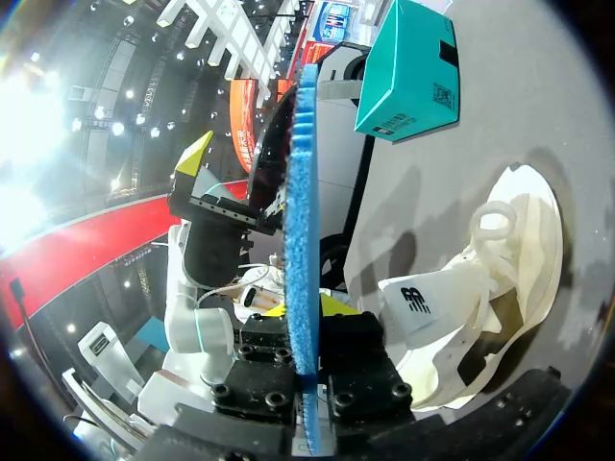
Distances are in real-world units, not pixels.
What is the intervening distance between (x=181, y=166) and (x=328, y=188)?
248.6 cm

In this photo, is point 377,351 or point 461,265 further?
point 461,265

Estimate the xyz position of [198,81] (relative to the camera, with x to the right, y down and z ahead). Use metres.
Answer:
(-3.071, -3.797, 3.920)

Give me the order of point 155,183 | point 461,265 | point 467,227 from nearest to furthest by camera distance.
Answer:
1. point 461,265
2. point 467,227
3. point 155,183

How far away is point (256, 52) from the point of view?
13.615ft

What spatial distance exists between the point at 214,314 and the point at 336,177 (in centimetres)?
231.6

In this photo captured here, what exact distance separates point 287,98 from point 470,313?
273.8 cm

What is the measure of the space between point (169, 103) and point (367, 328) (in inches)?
225.83

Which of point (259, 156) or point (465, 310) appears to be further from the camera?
point (259, 156)

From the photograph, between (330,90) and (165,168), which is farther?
(165,168)

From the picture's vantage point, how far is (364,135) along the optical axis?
240.7 centimetres

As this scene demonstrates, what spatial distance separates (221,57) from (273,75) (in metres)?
1.770

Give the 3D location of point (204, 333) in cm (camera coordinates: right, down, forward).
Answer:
(-27.0, 28.3, 40.2)

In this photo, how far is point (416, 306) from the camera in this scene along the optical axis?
4.13 inches

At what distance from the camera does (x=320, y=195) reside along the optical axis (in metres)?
2.596

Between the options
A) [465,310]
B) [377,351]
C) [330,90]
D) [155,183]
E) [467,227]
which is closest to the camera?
[377,351]

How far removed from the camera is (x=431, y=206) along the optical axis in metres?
0.349

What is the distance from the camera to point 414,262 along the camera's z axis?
14.79 inches

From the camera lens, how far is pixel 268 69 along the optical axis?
4344 mm

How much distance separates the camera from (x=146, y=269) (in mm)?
3762

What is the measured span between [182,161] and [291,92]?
104.05 inches

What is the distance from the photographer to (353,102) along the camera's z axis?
2327mm

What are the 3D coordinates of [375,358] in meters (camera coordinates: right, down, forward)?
(0.024, 0.053, 0.062)
